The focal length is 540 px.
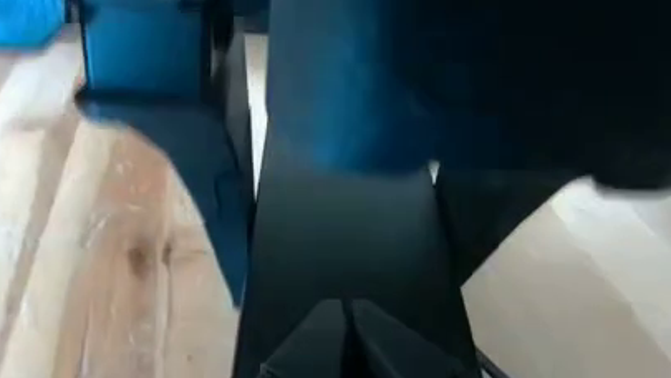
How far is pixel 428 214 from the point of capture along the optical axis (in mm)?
145

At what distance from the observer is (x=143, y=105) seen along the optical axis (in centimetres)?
10.1

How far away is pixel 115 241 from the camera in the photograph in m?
0.153

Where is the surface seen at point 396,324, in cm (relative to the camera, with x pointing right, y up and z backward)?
(1.0, -2.3, -9.2)

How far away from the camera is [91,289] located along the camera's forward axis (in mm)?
139

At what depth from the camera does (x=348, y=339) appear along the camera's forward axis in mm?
89

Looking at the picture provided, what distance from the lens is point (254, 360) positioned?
10.1 centimetres

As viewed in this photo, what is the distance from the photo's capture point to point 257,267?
12.0 cm

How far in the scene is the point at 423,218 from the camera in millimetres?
144

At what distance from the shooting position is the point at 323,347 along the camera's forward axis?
8.1 cm

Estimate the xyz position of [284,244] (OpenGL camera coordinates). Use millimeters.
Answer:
(-12, -13, -127)

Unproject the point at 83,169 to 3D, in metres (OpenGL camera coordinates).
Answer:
(-0.084, 0.006, -0.173)
